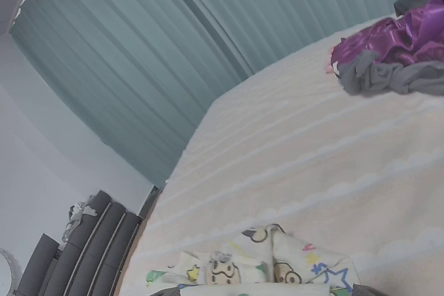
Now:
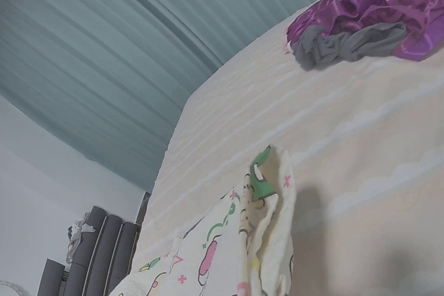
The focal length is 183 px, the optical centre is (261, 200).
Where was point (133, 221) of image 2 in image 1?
[137, 212]
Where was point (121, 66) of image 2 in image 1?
[152, 57]
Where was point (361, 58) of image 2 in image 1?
[412, 92]
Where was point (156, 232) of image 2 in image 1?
[163, 236]
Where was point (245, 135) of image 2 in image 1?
[279, 150]
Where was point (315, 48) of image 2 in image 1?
[366, 74]
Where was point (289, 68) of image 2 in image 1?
[331, 89]
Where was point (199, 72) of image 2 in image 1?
[229, 77]
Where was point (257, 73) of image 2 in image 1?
[293, 88]
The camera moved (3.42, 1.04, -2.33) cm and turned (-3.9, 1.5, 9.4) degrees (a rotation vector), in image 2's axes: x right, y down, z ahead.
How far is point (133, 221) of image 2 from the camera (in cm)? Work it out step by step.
Match in image 1: (137, 212)
Lens distortion: too large to triangulate
Estimated depth: about 173.0 cm
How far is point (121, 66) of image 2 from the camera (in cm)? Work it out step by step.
Match in image 1: (152, 57)
Lens distortion: too large to triangulate
Estimated depth: about 100.2 cm
